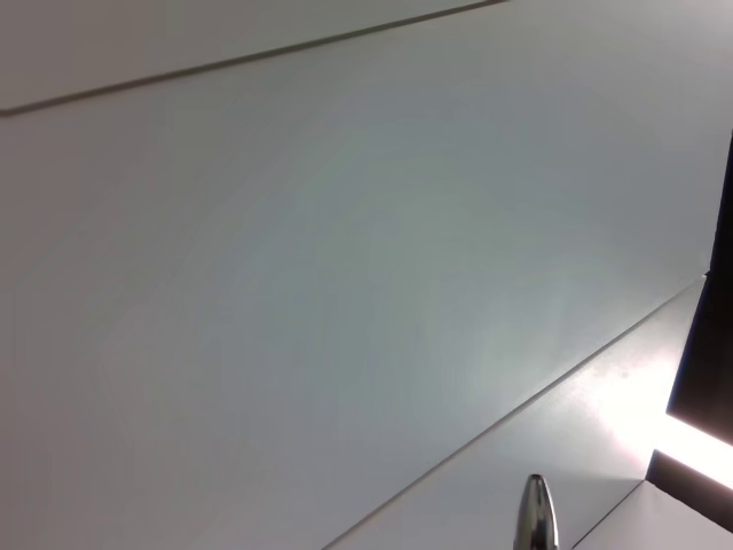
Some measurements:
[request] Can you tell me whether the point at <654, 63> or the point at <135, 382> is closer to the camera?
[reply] The point at <135, 382>.
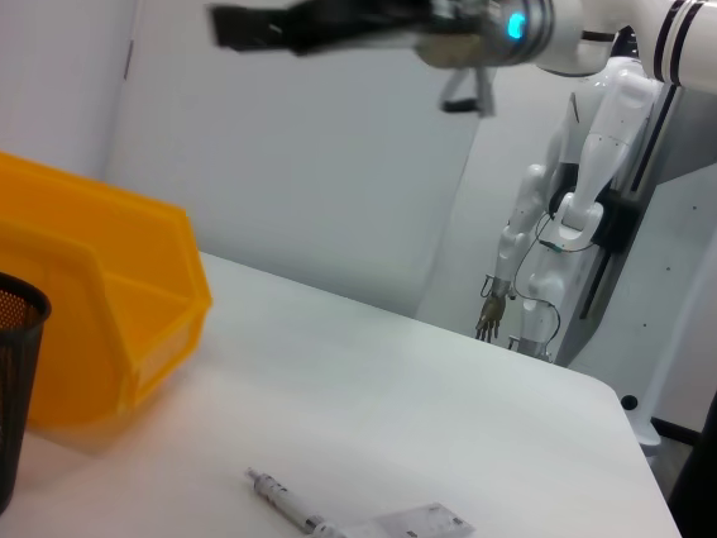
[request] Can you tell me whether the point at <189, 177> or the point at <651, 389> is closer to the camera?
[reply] The point at <189, 177>.
